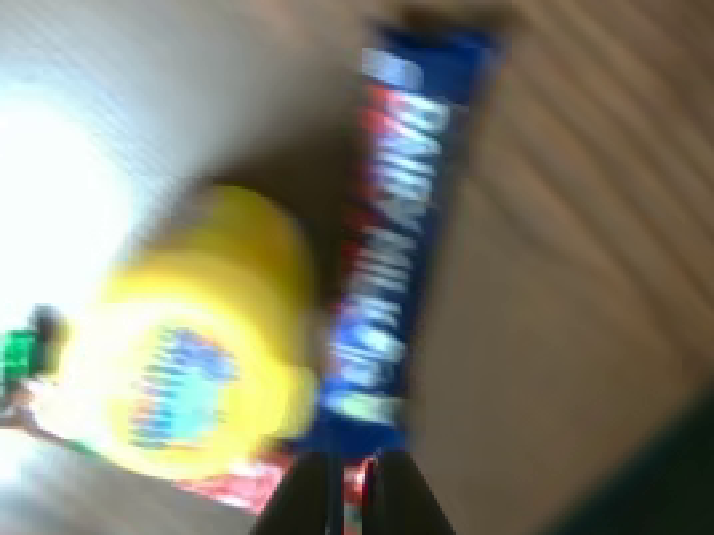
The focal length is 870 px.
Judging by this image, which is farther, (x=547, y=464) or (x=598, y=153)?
(x=547, y=464)

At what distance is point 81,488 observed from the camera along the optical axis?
0.321m

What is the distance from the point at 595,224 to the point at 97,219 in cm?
16.6

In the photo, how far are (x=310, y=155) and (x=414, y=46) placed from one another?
0.051m

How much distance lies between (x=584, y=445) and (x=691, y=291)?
0.220 feet

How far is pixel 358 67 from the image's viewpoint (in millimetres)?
272

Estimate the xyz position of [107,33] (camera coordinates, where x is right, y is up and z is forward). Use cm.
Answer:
(-7.9, 7.4, 26.7)

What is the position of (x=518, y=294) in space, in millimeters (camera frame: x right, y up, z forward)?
(55, -9, 298)

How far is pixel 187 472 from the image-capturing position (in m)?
0.212

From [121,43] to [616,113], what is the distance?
0.160 m

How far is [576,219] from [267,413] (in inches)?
5.27

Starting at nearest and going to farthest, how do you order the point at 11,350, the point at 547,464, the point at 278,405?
the point at 278,405, the point at 11,350, the point at 547,464

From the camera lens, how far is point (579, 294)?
298 mm

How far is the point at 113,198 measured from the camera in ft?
0.934

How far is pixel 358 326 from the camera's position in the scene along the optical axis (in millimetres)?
278

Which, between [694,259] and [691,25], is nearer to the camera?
[691,25]

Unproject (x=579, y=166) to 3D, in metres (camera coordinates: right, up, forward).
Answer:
(0.073, 0.034, 0.283)

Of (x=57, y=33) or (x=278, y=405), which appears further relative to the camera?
(x=57, y=33)

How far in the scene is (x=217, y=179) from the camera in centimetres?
28.3

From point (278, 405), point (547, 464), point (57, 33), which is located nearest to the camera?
point (278, 405)

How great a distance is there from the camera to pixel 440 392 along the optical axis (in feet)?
1.015

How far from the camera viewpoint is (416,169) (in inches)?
10.28
